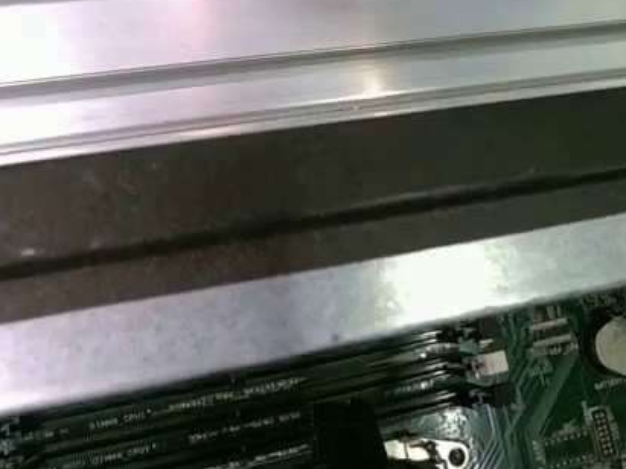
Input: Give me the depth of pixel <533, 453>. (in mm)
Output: 207mm
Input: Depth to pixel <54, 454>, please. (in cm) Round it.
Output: 18cm
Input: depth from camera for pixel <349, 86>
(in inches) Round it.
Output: 9in
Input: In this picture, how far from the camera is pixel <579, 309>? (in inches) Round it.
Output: 9in
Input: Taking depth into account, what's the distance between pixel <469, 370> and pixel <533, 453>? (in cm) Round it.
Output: 4cm
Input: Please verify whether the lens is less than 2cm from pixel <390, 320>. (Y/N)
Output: N
